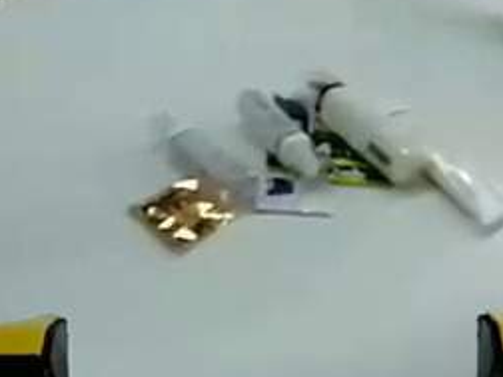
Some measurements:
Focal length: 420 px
A graduated filter darkens the photo progressively toward its bottom edge. Which of the white bottle at (270,128) or the gold packet at (190,208) gets darkened more? The gold packet
If sunlight bounced off a mirror at the gold packet at (190,208) and landed on the white bottle at (270,128), which way in the frame would the reflected light travel, left or right? Right
Should I tell a person facing the camera to turn to their right from the white bottle at (270,128) to find the gold packet at (190,208)? Yes
